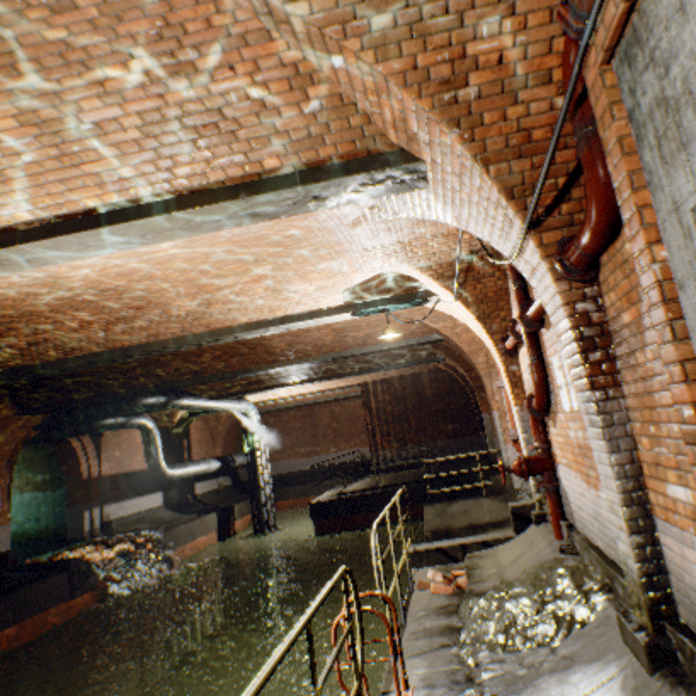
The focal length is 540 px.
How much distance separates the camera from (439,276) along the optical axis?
27.1ft

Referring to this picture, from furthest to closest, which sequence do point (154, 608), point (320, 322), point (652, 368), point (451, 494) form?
point (154, 608) > point (451, 494) > point (320, 322) > point (652, 368)

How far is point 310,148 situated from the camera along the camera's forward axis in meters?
4.27

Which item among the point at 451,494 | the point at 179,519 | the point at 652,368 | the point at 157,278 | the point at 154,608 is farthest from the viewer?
the point at 179,519

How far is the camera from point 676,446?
3.06 m

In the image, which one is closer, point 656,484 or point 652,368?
point 652,368

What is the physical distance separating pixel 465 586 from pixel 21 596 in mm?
11520

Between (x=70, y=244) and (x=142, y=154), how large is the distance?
4.42 feet

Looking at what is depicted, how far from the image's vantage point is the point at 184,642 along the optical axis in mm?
20621

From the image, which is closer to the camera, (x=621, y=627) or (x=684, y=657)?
(x=684, y=657)

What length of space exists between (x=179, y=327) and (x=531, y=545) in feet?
21.7

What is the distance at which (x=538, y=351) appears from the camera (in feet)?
21.4

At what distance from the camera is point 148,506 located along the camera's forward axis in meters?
23.8

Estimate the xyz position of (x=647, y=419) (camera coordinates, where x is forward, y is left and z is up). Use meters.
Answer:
(3.43, -1.95, -0.45)

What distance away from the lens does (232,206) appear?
15.4 ft

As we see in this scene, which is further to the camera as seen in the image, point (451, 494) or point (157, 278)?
point (451, 494)

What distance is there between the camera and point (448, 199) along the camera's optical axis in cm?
481

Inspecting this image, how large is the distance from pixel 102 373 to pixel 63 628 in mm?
6742

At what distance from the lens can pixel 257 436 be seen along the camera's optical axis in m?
25.0

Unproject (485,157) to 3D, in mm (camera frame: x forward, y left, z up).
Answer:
(3707, -984, 1360)

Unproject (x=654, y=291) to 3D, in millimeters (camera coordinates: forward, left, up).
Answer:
(2517, -1485, 277)

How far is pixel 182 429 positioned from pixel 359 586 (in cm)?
1093

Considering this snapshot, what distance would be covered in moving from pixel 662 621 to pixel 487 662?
1.78 metres
